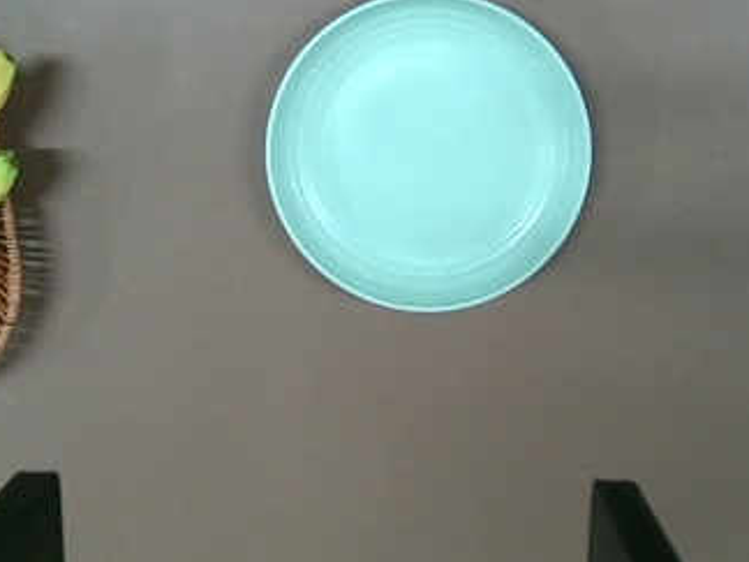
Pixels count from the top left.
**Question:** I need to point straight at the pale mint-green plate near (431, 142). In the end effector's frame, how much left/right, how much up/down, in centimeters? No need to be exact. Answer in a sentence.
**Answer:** To center the pale mint-green plate near (431, 142) on the tool axis, the gripper moves 4 centimeters right and 6 centimeters up.

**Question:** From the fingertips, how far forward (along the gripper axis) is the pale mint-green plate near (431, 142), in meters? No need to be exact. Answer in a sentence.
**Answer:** Along where the gripper points, the separation between its tips and the pale mint-green plate near (431, 142) is 0.41 meters.

